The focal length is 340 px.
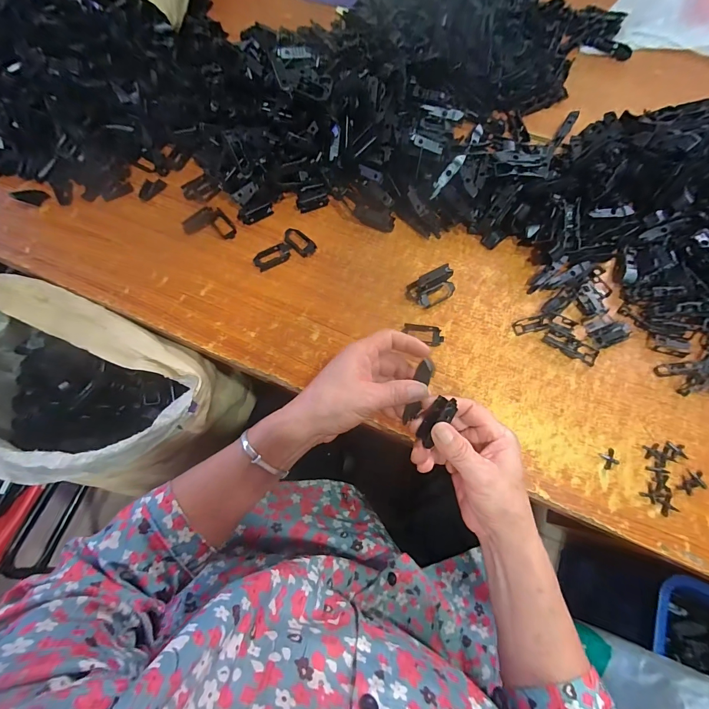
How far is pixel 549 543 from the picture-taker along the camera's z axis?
2.858 feet

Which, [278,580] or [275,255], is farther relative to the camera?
[275,255]

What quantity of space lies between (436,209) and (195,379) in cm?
38.0

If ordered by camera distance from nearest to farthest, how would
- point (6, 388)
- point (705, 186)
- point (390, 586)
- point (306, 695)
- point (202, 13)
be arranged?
point (306, 695) → point (390, 586) → point (705, 186) → point (6, 388) → point (202, 13)

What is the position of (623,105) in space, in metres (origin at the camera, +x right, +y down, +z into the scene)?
(0.432, -0.400, 0.552)

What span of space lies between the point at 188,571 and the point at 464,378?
1.098 ft

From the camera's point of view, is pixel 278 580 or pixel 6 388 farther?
pixel 6 388

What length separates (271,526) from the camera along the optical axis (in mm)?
413

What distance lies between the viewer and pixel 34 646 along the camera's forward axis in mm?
188

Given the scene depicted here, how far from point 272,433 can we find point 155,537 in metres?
0.122

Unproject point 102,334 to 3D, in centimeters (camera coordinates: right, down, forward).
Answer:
(-31.1, -2.4, 42.4)

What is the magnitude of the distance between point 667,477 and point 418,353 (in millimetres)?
297

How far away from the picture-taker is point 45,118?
49.5 cm

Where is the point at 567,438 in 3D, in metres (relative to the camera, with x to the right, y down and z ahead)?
(0.235, 0.093, 0.381)

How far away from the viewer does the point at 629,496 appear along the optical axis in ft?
1.182

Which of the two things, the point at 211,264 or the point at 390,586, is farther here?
the point at 211,264

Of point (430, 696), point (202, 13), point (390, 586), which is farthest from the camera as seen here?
point (202, 13)

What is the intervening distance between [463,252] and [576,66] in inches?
17.15

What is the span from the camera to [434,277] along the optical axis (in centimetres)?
43.1

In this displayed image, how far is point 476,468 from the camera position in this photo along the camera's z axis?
0.292 m

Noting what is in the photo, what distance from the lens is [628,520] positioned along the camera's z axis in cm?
35.2

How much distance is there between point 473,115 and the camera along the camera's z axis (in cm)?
53.5

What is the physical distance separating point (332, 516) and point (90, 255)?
18.54 inches
